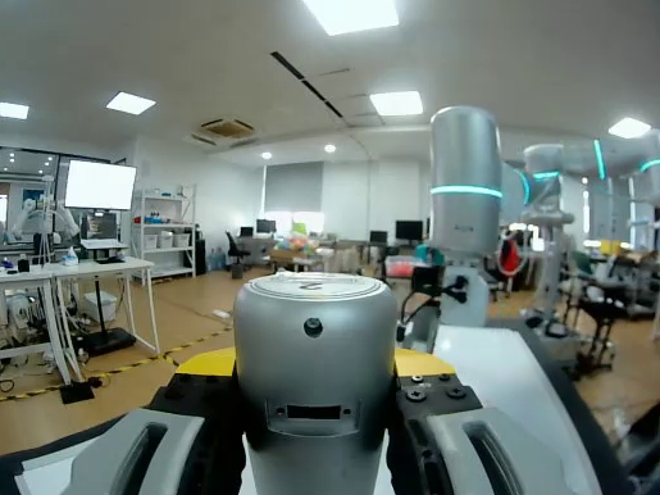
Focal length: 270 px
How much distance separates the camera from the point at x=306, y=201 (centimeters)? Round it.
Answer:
566 centimeters.
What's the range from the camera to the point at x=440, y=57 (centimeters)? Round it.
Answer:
192 centimeters.
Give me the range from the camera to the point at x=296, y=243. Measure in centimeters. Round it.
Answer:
244 centimeters.
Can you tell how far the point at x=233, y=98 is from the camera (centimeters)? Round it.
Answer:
288 centimeters.
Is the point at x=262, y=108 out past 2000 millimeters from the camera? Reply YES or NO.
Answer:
YES.
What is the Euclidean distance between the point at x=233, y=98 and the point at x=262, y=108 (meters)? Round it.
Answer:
0.48 meters.
